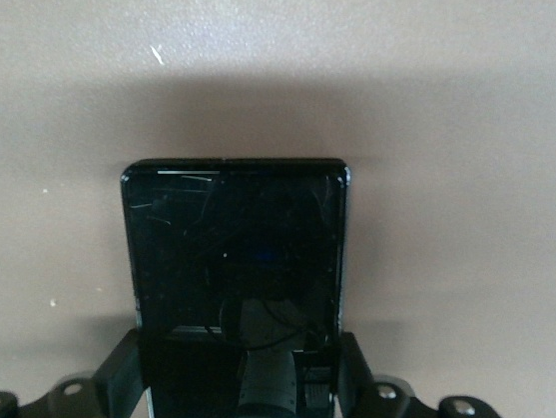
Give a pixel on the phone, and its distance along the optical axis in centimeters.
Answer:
(236, 254), 12.5 centimeters

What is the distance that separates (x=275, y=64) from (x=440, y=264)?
9.1 centimetres

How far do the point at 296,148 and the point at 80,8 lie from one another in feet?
0.250

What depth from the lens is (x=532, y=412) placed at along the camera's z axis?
0.167 meters

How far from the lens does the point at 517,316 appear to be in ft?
0.494

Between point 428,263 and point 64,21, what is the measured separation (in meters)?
0.143

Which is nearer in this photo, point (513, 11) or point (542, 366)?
point (513, 11)

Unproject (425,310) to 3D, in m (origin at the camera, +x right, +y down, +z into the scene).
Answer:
(0.056, 0.039, 0.148)

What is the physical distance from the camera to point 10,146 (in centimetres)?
12.2

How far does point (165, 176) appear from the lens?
117mm

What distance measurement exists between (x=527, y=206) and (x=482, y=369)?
0.230 ft

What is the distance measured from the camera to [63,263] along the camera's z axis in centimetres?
13.6

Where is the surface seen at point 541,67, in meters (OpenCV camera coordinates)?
(0.082, -0.044, 0.120)

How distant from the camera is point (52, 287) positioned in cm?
13.9

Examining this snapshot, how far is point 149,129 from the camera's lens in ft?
0.400

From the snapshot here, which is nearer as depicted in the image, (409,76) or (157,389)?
(409,76)

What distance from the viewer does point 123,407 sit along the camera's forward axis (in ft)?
0.414
